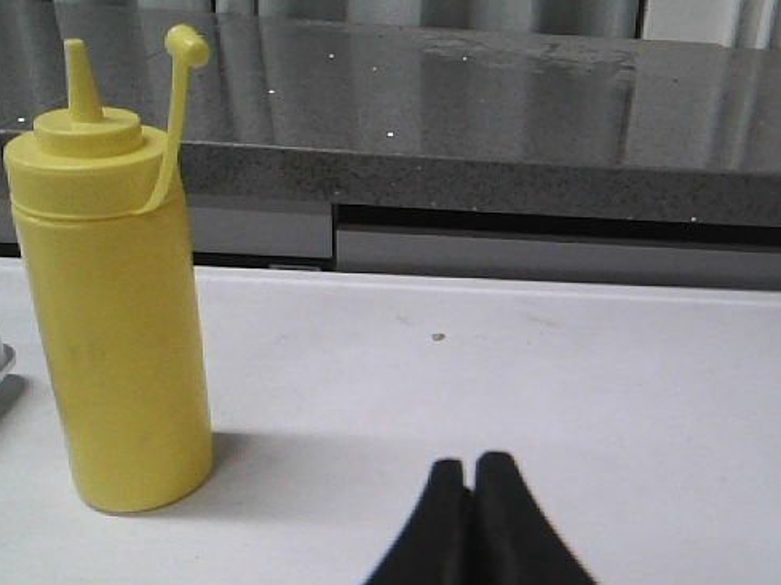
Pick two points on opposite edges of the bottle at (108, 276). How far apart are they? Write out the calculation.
Real size: about 17.5 cm
Opposite edges: (107, 108), (110, 511)
Apparent size = sqrt((110 - 107)^2 + (511 - 108)^2) = 403 px
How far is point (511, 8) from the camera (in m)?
1.108
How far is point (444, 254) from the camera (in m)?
0.599
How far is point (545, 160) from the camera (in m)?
0.558
